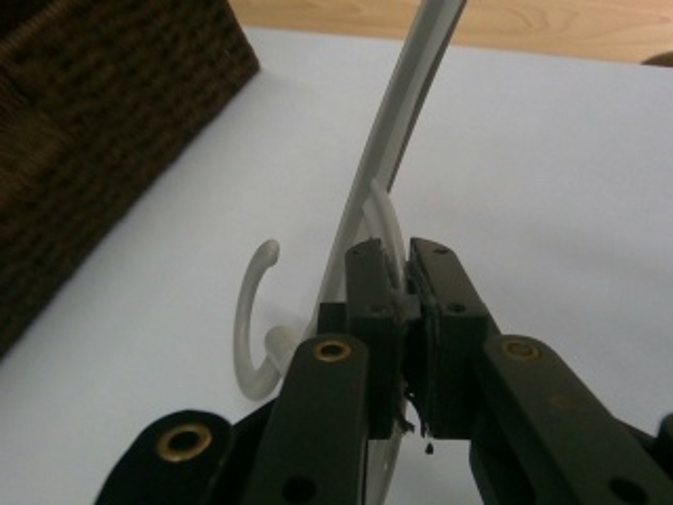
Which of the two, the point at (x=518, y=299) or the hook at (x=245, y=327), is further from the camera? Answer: hook at (x=245, y=327)
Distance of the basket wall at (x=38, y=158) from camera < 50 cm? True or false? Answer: True.
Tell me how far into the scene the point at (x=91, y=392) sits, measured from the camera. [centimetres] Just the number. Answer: 26.0
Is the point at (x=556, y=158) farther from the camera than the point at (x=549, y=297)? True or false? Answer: True.
